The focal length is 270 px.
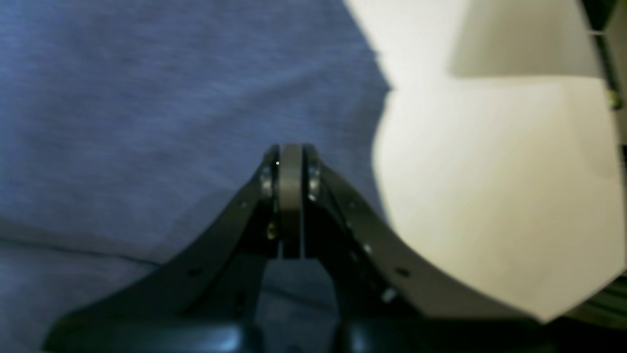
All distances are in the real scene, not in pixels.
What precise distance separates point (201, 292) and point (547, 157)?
264 mm

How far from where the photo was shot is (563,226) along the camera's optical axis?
210mm

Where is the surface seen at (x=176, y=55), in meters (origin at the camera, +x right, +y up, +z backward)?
(-0.080, 0.071, -0.156)

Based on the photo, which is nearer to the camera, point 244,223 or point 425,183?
point 244,223

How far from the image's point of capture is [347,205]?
82 millimetres

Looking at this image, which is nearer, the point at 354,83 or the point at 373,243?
the point at 373,243

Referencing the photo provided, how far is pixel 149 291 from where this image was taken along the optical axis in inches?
2.03

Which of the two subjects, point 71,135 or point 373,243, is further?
point 71,135

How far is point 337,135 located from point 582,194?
21.3 cm

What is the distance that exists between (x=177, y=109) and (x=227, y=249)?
4.76 inches

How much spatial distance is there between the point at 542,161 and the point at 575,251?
0.254 feet

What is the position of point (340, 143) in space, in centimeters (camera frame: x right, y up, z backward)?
(1.7, 2.2, -17.5)

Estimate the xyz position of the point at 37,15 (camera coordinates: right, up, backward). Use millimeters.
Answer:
(-150, 88, -142)

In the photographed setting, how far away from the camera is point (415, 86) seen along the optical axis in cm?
18.9

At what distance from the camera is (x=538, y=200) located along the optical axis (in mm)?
207

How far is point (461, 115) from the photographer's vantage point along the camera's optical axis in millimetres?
196

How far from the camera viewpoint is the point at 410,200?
0.184 metres

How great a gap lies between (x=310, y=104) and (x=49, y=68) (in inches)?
5.67

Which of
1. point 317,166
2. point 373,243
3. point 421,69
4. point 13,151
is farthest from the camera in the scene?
point 421,69

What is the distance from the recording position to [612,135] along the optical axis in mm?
227

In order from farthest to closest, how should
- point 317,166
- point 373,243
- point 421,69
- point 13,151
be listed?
1. point 421,69
2. point 13,151
3. point 317,166
4. point 373,243

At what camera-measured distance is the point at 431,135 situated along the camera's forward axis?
0.624 feet

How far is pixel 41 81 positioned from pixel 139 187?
75 millimetres
